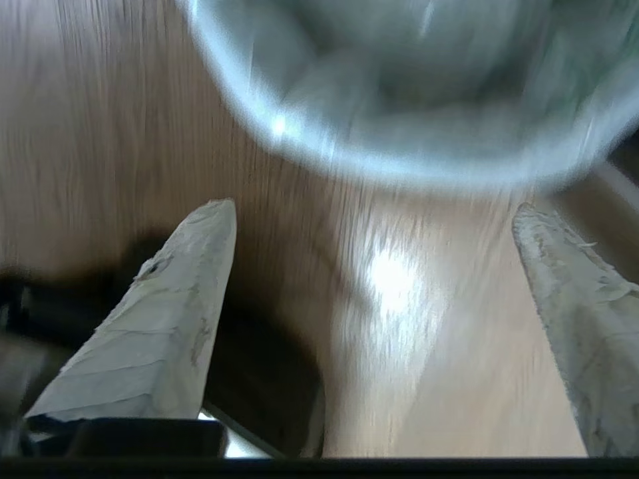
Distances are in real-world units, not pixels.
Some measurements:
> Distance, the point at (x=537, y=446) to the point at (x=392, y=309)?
Estimated: 0.340 m.
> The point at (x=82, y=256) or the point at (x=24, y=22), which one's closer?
The nearer one is the point at (x=24, y=22).
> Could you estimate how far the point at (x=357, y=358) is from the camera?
0.646 m, roughly.
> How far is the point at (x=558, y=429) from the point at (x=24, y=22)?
Close to 0.902 m.
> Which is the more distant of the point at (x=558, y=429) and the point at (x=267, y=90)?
That's the point at (x=558, y=429).
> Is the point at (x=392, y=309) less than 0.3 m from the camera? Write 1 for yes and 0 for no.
0
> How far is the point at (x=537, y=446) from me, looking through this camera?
It's about 0.654 m away.
